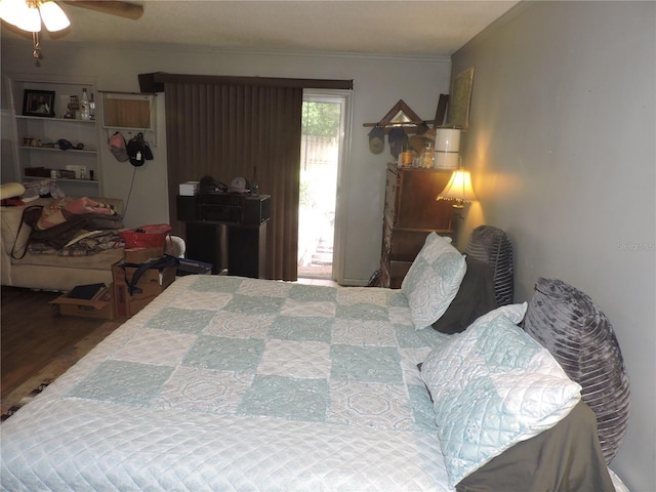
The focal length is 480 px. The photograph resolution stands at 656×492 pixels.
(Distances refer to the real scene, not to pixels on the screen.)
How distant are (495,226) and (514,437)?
76.0 inches

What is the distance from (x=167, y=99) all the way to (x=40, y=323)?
7.81 ft

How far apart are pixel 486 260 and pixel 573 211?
66cm

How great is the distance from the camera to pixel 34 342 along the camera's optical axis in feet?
10.5

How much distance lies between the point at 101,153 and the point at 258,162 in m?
1.63

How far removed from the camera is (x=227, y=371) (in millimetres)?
1763

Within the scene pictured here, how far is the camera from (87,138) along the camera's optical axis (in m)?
5.05

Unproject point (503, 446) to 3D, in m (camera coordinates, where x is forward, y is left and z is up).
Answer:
(1.19, -0.44, -0.50)

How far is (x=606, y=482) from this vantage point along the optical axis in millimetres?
1199

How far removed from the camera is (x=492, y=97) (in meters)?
3.11

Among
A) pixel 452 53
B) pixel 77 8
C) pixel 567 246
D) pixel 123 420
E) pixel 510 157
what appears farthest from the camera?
pixel 452 53

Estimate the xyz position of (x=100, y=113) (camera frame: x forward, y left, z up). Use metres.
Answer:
(4.79, 2.27, 1.33)

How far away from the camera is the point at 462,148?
150 inches

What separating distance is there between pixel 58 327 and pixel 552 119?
11.2 feet

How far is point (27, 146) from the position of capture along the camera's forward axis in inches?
193

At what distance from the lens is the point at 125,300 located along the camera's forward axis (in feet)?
12.1

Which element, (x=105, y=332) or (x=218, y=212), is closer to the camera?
(x=105, y=332)

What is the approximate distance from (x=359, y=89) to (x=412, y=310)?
9.48ft

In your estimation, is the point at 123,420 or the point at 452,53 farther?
the point at 452,53

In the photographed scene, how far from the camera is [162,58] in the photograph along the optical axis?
4.64m

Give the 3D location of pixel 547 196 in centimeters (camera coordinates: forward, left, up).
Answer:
(220, -101, 23)

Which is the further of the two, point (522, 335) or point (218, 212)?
point (218, 212)

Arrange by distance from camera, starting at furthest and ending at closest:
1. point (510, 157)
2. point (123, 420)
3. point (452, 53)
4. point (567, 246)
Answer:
point (452, 53)
point (510, 157)
point (567, 246)
point (123, 420)
